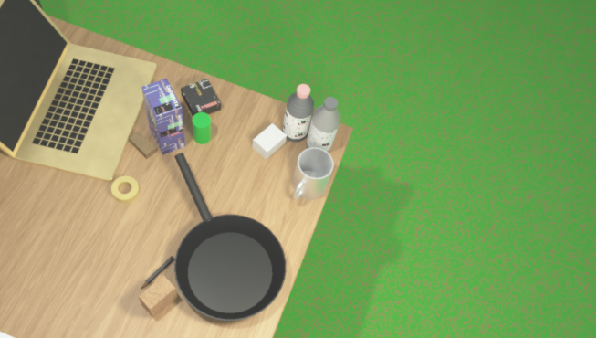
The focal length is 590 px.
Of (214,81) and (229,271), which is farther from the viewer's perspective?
(214,81)

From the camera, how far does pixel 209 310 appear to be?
4.049ft

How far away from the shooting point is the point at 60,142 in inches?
54.51

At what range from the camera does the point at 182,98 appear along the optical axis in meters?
1.500

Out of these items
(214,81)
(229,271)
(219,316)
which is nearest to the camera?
(219,316)

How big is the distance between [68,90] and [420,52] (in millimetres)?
1674

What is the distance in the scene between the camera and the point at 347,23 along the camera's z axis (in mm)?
2698

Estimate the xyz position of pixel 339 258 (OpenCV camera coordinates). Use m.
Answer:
(0.149, 0.327, 2.145)

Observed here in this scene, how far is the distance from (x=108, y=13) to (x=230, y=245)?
5.415 feet

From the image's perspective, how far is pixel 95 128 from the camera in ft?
4.642

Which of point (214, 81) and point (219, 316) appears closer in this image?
point (219, 316)

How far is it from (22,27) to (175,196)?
0.540m

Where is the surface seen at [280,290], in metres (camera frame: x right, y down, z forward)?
(-0.037, 0.256, 1.244)

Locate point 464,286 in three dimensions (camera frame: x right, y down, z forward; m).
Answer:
(0.601, 0.425, 2.154)

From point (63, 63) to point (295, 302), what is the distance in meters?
1.093

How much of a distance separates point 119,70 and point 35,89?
20.9 cm

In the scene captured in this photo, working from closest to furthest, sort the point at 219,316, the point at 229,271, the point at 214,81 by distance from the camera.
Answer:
the point at 219,316, the point at 229,271, the point at 214,81

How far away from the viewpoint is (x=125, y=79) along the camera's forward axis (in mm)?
1493

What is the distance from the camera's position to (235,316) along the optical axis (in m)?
1.221

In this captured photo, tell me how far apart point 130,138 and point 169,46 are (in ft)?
3.976

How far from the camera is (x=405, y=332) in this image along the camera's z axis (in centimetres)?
204.4

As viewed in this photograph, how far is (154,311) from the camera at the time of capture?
1.203 meters
